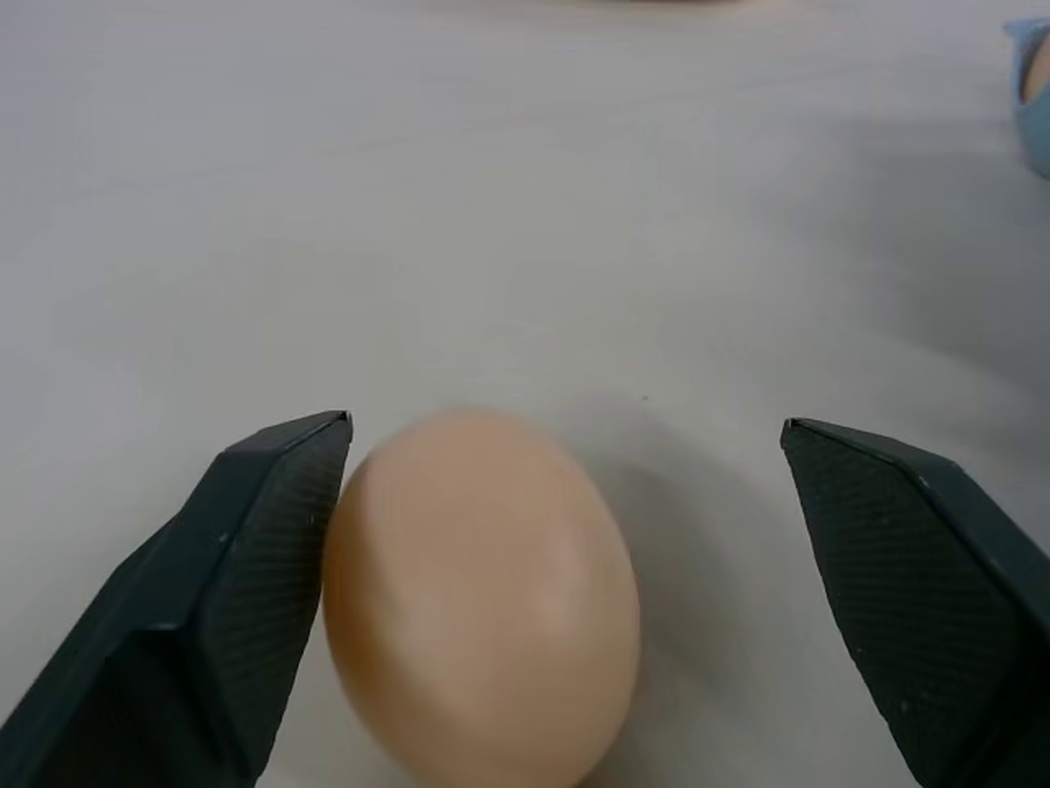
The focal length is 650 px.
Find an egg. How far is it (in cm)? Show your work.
Location: (483, 591)
Edges: (324, 599), (637, 599)
Size in the image = 637 - 324 = 313 px
Physical size: about 4.0 cm
Depth = focal length * physical size / size in the image = 650 * 4.0 / 313 = 8.3 cm
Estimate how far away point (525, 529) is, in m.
0.082
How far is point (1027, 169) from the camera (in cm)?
20.0
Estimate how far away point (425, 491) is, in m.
0.084
